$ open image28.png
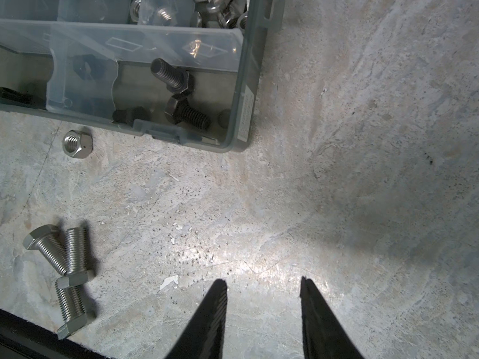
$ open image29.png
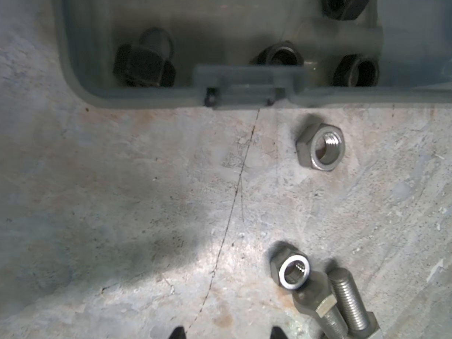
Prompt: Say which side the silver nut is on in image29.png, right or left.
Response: right

